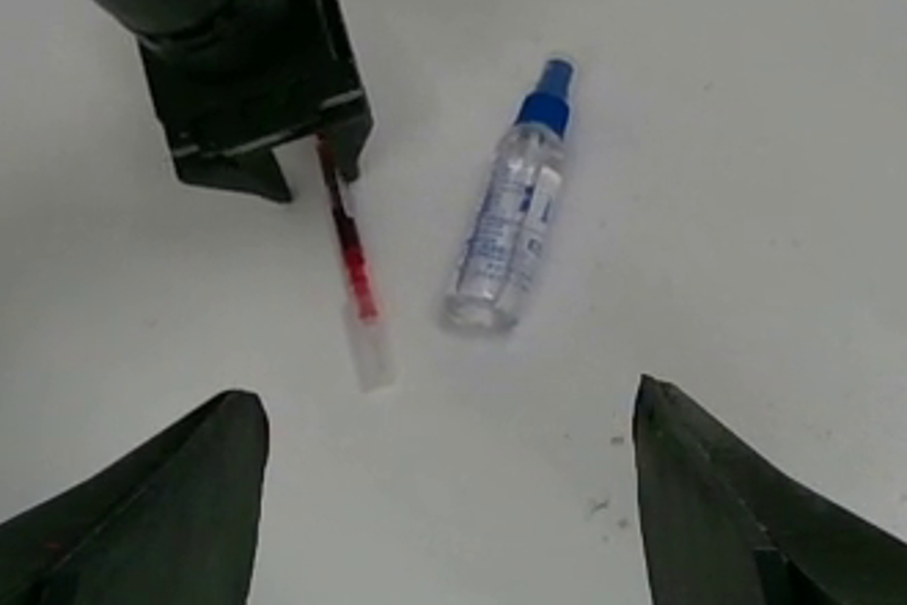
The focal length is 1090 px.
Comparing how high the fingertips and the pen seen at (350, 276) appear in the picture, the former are lower.
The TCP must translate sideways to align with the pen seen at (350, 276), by 5.4 cm left.
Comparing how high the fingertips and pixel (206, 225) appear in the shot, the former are lower.
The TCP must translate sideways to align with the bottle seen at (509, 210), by 1.6 cm right.
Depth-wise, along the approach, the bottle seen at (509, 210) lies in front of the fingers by 23.4 cm.
